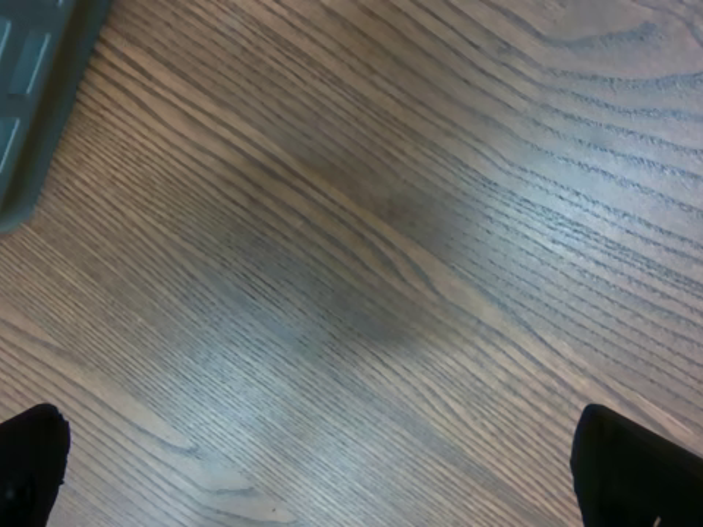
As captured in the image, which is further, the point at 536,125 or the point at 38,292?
the point at 38,292

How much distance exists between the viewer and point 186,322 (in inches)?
9.76

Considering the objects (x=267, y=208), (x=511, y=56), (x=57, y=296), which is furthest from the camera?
(x=57, y=296)

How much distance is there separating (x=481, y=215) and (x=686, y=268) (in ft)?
0.295

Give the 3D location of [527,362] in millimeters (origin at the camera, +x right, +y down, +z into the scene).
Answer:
(83, 47, 233)

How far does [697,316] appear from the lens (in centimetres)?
22.1

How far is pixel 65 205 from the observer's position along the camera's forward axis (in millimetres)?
242

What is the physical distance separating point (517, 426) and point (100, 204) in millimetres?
241

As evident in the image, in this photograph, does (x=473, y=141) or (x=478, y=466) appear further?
(x=478, y=466)

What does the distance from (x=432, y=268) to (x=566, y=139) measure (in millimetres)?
80

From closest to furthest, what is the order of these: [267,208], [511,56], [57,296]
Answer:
[511,56] < [267,208] < [57,296]

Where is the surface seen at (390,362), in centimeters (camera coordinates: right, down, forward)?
(1.9, 4.9, 24.0)

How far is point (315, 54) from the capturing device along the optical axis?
216 millimetres

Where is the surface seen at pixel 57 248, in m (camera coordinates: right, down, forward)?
(-0.161, -0.009, 0.248)

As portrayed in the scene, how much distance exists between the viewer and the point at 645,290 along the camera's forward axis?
22.1cm

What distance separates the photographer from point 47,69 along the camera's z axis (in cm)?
19.1

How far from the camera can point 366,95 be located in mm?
218

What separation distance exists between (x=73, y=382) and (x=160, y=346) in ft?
0.206

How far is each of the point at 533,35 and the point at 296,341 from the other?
17.6 cm

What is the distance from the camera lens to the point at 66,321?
0.256 meters

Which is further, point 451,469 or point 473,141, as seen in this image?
point 451,469

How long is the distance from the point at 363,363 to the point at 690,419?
0.497 feet

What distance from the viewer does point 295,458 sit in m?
0.256
